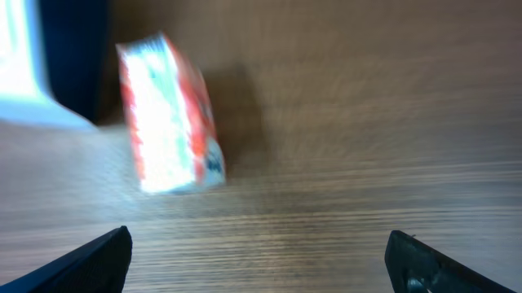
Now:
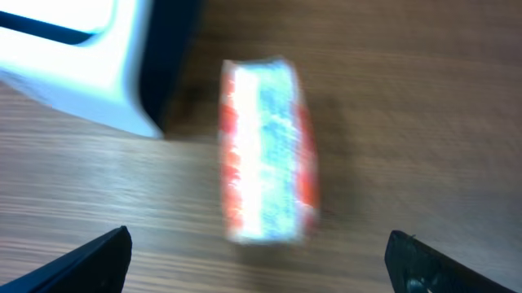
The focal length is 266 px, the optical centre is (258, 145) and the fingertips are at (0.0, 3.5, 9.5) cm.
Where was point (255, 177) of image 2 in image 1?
[159, 141]
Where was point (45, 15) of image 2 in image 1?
out of view
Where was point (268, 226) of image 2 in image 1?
[169, 178]
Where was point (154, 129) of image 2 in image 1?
[86, 119]
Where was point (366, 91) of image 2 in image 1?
[268, 53]
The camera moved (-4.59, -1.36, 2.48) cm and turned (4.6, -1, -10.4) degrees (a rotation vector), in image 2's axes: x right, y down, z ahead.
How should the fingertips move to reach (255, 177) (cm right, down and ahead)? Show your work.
In image 1: (159, 141)
Lens distortion: small
Without the rotation = (159, 141) rotated by (-4.6, 1, 10.4) degrees = (165, 145)
Parallax in x = 165 - 255 = -90 px
Pixels from centre = 165 - 258 = -93 px
Depth = (focal length * move right - pixels from centre * move ahead) / parallax = (266 * (-4.59) - (-93) * 2.48) / (-90) = (-1220.94 - (-230.64)) / (-90) = -990.3 / (-90) = 11.0 cm
Right of the camera = (x - centre x) * depth / focal length = (255 - 258) * 11.0 / 266 = -0.1 cm
Down from the camera = (y - centre y) * depth / focal length = (177 - 145) * 11.0 / 266 = 1.3 cm
Offset = (right, down, depth) - fingertips = (-0.1, 1.3, 11.0) - (0.0, 3.5, 9.5) = (-0.1, -2.2, 1.5) cm
Between the fingers? no
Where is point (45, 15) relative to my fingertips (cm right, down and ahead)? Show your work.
In image 1: out of view, so can't triangulate
Depth by eye ≈ 10.7 cm
Right of the camera = (x - centre x) * depth / focal length = (45 - 258) * 10.7 / 266 = -8.6 cm
Down from the camera = (y - centre y) * depth / focal length = (15 - 145) * 10.7 / 266 = -5.2 cm
Offset = (right, down, depth) - fingertips = (-8.6, -5.2, 10.7) - (0.0, 3.5, 9.5) = (-8.6, -8.7, 1.2) cm
Between the fingers? no
